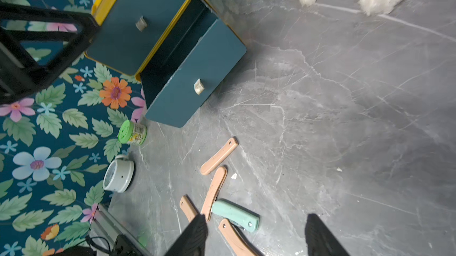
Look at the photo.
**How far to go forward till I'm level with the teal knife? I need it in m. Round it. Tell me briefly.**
Still 0.15 m.

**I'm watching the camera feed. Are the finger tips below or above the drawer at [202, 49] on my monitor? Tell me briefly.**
The finger tips appear below the drawer at [202, 49] in the picture.

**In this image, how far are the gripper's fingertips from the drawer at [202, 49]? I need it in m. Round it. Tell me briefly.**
About 0.23 m from the drawer at [202, 49].

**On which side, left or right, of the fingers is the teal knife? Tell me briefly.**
My answer: left.

